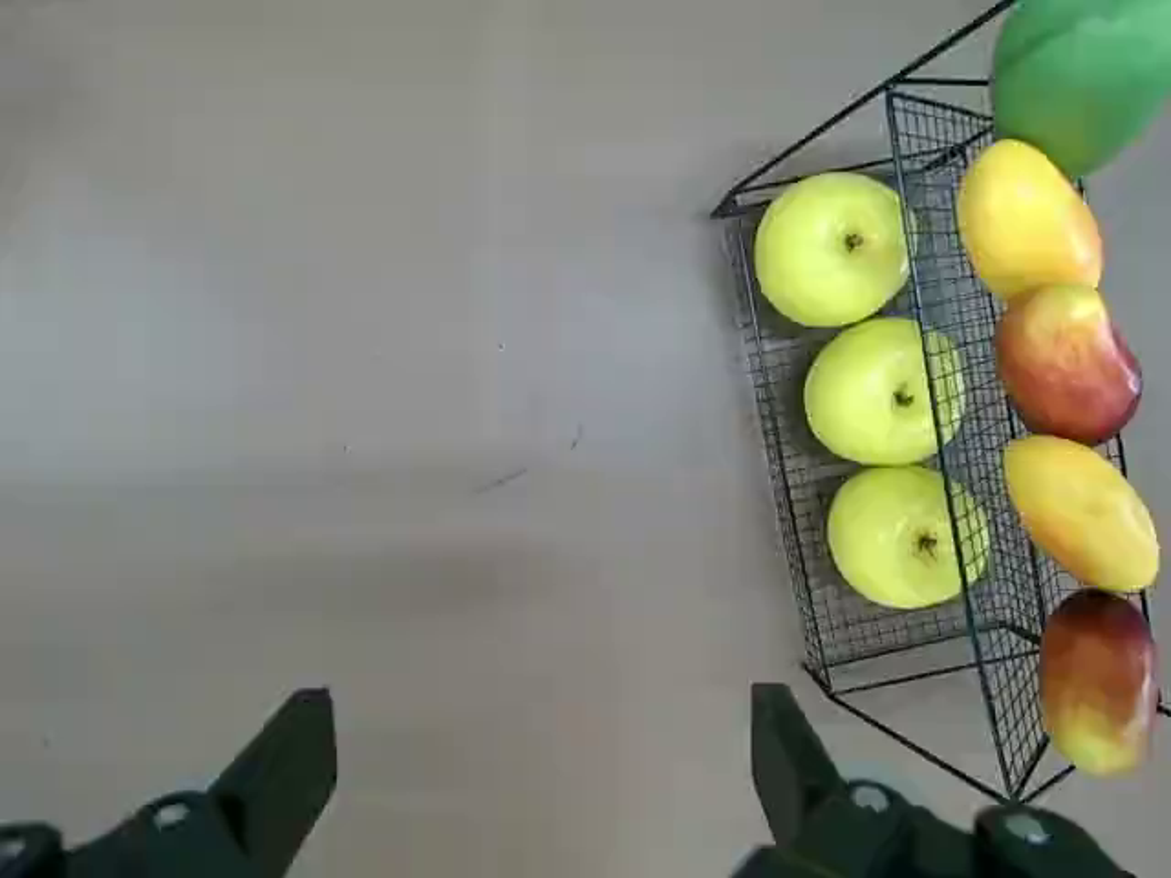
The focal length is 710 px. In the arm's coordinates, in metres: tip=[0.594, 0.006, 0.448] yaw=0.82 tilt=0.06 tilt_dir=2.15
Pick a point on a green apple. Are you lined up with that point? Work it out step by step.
Green apple: pixel (891, 544)
Spot straight below the gripper: (572, 479)
Error right in the image: about 0.229 m
Error up in the image: about -0.039 m
Image right, in the arm's axes = (cos(yaw), sin(yaw)) = (cos(0.82), sin(0.82)) = (0.682, 0.731)
Image up, in the arm's axes = (-sin(yaw), cos(yaw)) = (-0.731, 0.682)
Move = error right * image right + error up * image up = 0.229 * (0.682, 0.731) + (-0.039) * (-0.731, 0.682) = (0.185, 0.141) m
New position = tip + move = (0.594, 0.006) + (0.185, 0.141) = (0.779, 0.147) m
Distance to move = sqrt(0.185^2 + 0.141^2) = 0.233 m
Lined up (within 0.02 m)? 0.233 >= 0.02, so no
